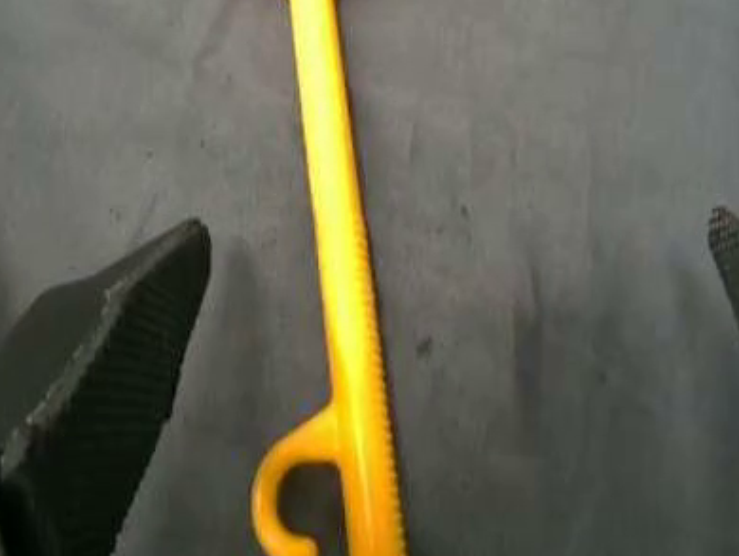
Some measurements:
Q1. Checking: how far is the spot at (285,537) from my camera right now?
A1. 14.6 centimetres

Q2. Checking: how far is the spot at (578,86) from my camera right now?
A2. 16.2 centimetres

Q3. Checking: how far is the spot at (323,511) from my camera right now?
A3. 15.1 centimetres

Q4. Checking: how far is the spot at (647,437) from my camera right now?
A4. 15.1 centimetres

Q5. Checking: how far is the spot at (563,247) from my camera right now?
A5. 15.7 centimetres

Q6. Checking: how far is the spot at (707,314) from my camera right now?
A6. 15.5 centimetres

